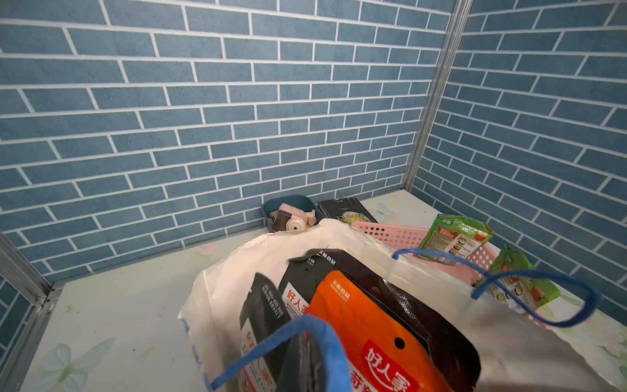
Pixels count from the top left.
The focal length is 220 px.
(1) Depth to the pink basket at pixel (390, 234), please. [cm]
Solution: Approx. 60.6cm.
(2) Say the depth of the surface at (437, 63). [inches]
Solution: Approx. 29.0in.
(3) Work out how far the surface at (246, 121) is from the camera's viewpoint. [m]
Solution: Approx. 0.542m.
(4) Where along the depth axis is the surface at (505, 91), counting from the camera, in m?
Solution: Approx. 0.617m.
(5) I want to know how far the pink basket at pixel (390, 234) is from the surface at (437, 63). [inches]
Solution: Approx. 22.9in.
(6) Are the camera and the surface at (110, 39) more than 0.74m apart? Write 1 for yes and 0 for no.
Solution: 0
